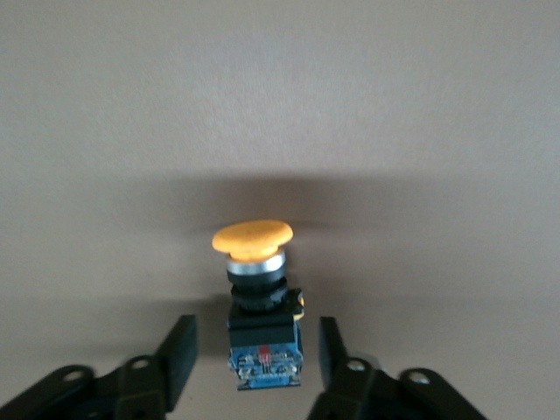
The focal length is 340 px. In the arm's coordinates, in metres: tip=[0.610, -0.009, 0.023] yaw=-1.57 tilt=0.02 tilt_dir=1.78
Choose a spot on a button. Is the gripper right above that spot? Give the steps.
Button: pixel (258, 292)
Where the gripper would land: (259, 334)
Gap right in the image ≈ 0.000 m
Gap up in the image ≈ 0.020 m
Image right, in the arm's axes = (cos(yaw), sin(yaw)) = (cos(-1.57), sin(-1.57)) = (0.001, -1.000)
Image up, in the arm's axes = (-sin(yaw), cos(yaw)) = (1.000, 0.001)
Move = gap right × image right + gap up × image up = 0.000 × (0.001, -1.000) + 0.020 × (1.000, 0.001) = (0.020, 0.000) m
Goal = tip + move = (0.610, -0.009) + (0.020, 0.000) = (0.630, -0.009) m
Distance to move = √(0.020² + 0.000²) = 0.02000 m
Lined up (within 0.02 m)? 0.02000 ≥ 0.02, so no
